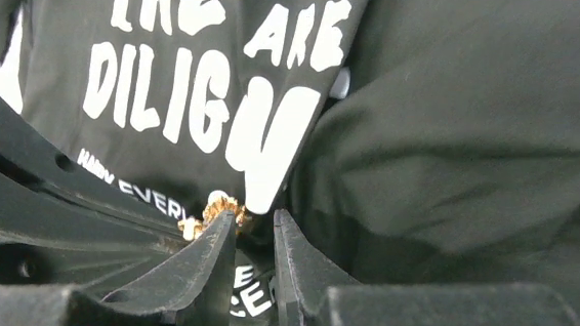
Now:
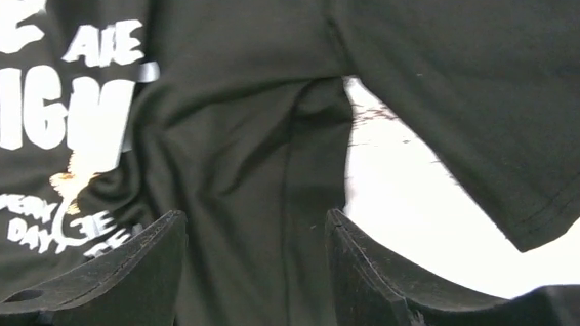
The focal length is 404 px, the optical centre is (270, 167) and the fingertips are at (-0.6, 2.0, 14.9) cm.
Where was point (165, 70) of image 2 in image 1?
[364, 85]
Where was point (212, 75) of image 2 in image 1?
[442, 111]
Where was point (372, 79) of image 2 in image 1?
out of view
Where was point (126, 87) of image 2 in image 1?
[308, 101]
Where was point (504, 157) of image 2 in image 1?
out of view
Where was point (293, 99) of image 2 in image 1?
out of view
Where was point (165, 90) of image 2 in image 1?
[358, 116]
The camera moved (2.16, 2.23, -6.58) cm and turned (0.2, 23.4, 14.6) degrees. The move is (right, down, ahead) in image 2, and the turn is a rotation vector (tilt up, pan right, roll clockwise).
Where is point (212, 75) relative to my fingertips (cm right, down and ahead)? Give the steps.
In image 1: (442, 111)
Lens distortion: small
With the camera's turn undone = (442, 111) rotated by (-0.2, -23.4, -14.6) degrees = (252, 98)
Disparity in x = 252 − 212 = 40 px
Pixels from centre = 252 − 270 = -18 px
Depth = (focal length × move right − pixels from centre × move ahead) ÷ disparity = (404 × 2.16 − (-18) × (-6.58)) ÷ 40 = (872.64 − 118.44) ÷ 40 = 754.2 ÷ 40 = 18.9 cm
Right of the camera = (x − centre x) × depth ÷ focal length = (212 − 270) × 18.9 ÷ 404 = -2.7 cm
Down from the camera = (y − centre y) × depth ÷ focal length = (75 − 167) × 18.9 ÷ 404 = -4.3 cm
From the fingertips = (right, down, depth) − fingertips = (-2.7, -4.3, 18.9) − (-0.6, 2.0, 14.9) = (-2.1, -6.3, 4.0) cm
Between the fingers? no
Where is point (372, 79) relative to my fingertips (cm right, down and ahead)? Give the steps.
In image 1: out of view, so can't triangulate
Depth by eye ≈ 17.2 cm
Right of the camera = (x − centre x) × depth ÷ focal length = (372 − 270) × 17.2 ÷ 404 = 4.3 cm
Down from the camera = (y − centre y) × depth ÷ focal length = (79 − 167) × 17.2 ÷ 404 = -3.7 cm
From the fingertips = (right, down, depth) − fingertips = (4.3, -3.7, 17.2) − (-0.6, 2.0, 14.9) = (4.9, -5.7, 2.3) cm
Between the fingers? no
